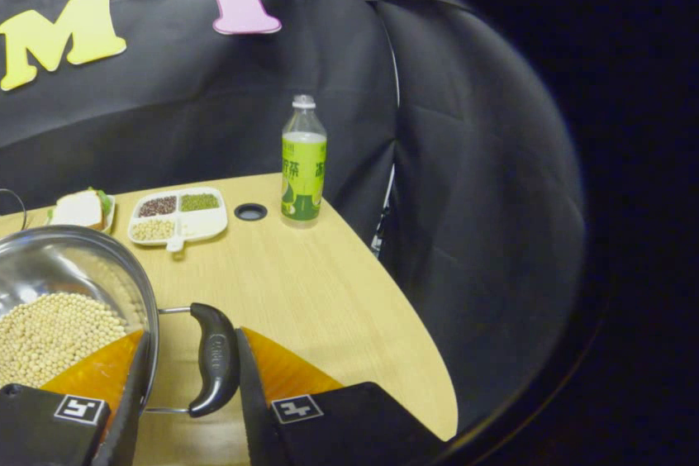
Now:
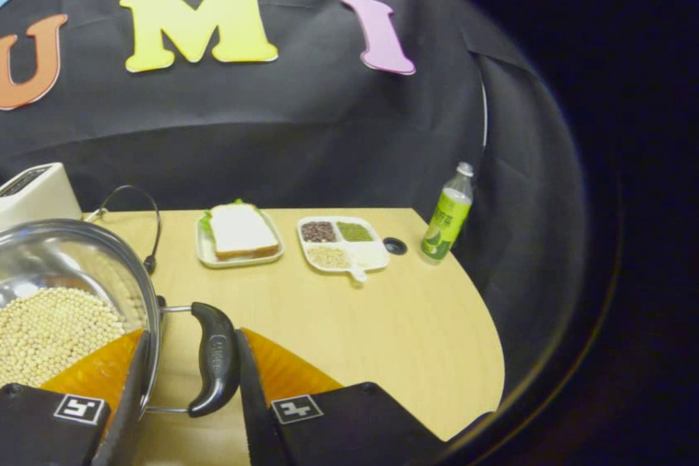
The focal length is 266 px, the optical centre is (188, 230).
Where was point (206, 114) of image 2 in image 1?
[66, 115]
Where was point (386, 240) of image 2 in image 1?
[242, 207]
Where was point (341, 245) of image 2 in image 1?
[173, 217]
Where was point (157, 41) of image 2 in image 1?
[23, 59]
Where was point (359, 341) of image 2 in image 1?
hidden
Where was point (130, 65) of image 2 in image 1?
[3, 85]
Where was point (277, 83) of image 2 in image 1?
[128, 72]
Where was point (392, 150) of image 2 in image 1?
[272, 115]
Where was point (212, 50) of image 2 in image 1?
[67, 57]
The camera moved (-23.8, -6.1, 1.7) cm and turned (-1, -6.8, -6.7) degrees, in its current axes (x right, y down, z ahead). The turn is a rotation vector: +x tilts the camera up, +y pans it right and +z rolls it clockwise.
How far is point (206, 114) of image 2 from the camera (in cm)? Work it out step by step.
Match in image 1: (66, 115)
Lens distortion: too large to triangulate
Estimated depth ≈ 56.1 cm
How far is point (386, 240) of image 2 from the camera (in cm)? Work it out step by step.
Match in image 1: (242, 207)
Lens distortion: too large to triangulate
Estimated depth ≈ 41.5 cm
